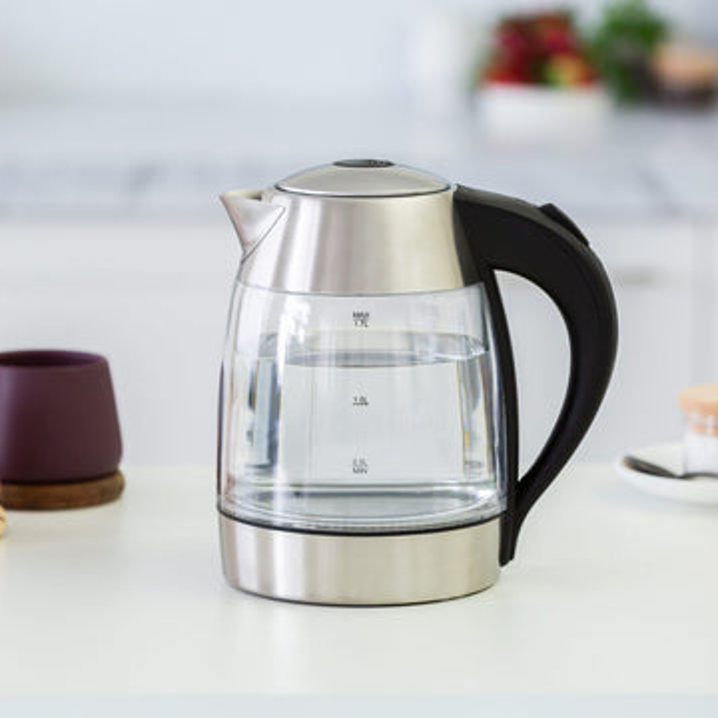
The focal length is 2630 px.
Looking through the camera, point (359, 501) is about one hundred forty-two centimetres away.
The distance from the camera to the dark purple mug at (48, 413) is one hundred sixty-one centimetres.
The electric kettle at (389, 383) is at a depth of one hundred forty-two centimetres.
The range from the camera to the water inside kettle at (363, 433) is one hundred forty-two centimetres.
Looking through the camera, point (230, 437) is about one hundred forty-six centimetres away.
